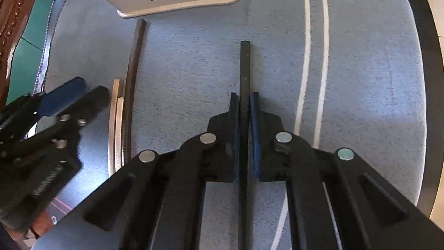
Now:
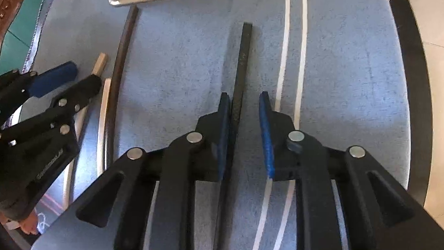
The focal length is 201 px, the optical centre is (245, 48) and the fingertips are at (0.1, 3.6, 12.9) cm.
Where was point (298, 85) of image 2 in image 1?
[320, 94]
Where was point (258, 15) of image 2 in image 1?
[276, 27]
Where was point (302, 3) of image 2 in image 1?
[322, 13]
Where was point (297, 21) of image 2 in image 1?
[319, 34]
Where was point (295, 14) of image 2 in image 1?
[316, 26]
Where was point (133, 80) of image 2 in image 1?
[146, 89]
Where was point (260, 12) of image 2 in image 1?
[278, 24]
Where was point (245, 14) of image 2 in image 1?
[262, 25]
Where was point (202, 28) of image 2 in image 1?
[217, 40]
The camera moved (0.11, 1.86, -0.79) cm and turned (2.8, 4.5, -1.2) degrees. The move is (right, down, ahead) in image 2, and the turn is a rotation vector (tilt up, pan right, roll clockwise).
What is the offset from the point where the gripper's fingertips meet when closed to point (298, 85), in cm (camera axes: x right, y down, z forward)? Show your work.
Same point in image 1: (320, 94)
Lens distortion: too large to triangulate
Depth ≈ 12.6 cm
Right of the camera = (x - centre x) * depth / focal length = (298 - 245) * 12.6 / 201 = 3.3 cm
Down from the camera = (y - centre y) * depth / focal length = (85 - 48) * 12.6 / 201 = 2.3 cm
Offset = (right, down, depth) - fingertips = (3.3, 2.3, 12.6) - (0.1, 3.6, 12.9) = (3.2, -1.3, -0.3) cm
Between the fingers? maybe
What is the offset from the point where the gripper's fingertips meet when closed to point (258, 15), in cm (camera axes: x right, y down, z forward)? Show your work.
Same point in image 1: (276, 27)
Lens distortion: small
Corrected for the turn = (276, 27) rotated by (-2.8, -4.5, 1.2) degrees = (260, 38)
Disparity in y = 38 - 15 = 23 px
Pixels from centre = 38 - 48 = -10 px
Depth = (focal length * move down - pixels from centre * move ahead) / disparity = (201 * 1.86 - (-10) * (-0.79)) / 23 = (373.86 - 7.9) / 23 = 365.96 / 23 = 15.9 cm
Right of the camera = (x - centre x) * depth / focal length = (258 - 245) * 15.9 / 201 = 1.0 cm
Down from the camera = (y - centre y) * depth / focal length = (15 - 48) * 15.9 / 201 = -2.6 cm
Offset = (right, down, depth) - fingertips = (1.0, -2.6, 15.9) - (0.1, 3.6, 12.9) = (0.9, -6.2, 3.0) cm
Between the fingers? no
